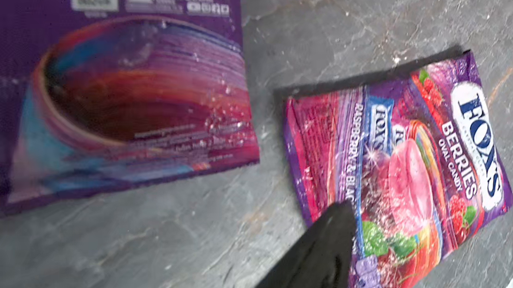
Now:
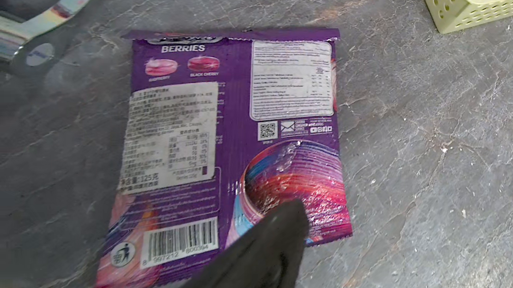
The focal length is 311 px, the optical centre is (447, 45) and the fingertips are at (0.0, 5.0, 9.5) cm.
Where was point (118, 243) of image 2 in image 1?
out of view
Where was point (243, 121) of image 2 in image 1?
out of view
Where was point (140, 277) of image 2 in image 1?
out of view
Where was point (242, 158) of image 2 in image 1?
[35, 34]
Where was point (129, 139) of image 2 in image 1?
out of view
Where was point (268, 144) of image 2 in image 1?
[97, 19]
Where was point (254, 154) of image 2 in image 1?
[65, 32]
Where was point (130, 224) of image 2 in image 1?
out of view
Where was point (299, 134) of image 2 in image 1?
[164, 10]
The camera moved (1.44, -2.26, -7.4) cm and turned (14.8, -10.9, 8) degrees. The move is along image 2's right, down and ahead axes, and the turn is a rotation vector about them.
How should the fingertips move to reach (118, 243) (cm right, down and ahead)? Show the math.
Match in image 1: out of view, so can't triangulate
Depth ≈ 17.7 cm
Right of the camera ≈ -18.8 cm
Down from the camera ≈ 10.6 cm
Offset = (right, down, depth) - fingertips = (-18.8, 10.6, 17.7) - (0.0, 5.0, 9.5) = (-18.8, 5.6, 8.2) cm
Would the fingertips close on that exact spot? no
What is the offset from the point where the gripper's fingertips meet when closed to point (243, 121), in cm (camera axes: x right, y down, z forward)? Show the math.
Match in image 1: out of view, so can't triangulate
Depth ≈ 21.4 cm
Right of the camera ≈ -14.1 cm
Down from the camera ≈ 4.9 cm
Offset = (right, down, depth) - fingertips = (-14.1, 4.9, 21.4) - (0.0, 5.0, 9.5) = (-14.1, -0.1, 11.9) cm
Would the fingertips close on that exact spot? no
